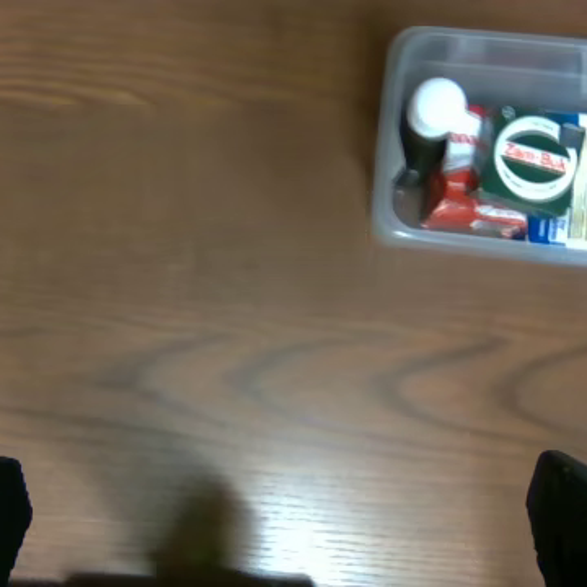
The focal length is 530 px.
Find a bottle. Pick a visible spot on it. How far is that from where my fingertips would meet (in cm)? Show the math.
Where the fingertips would meet: at (260, 482), depth ≈ 9.5 cm
Bottle: at (436, 106), depth ≈ 30.4 cm
Ahead = object depth − fingertip depth = 30.4 − 9.5 = 20.9 cm
Right of the fingertips ≈ 9.9 cm
Down from the fingertips ≈ -14.2 cm
Straight-line distance = √(ahead² + right² + down²) = √(20.9² + 9.9² + (-14.2)²) = 27.1 cm
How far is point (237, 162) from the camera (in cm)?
42.3
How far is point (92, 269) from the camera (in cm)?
42.4
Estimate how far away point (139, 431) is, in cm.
41.9
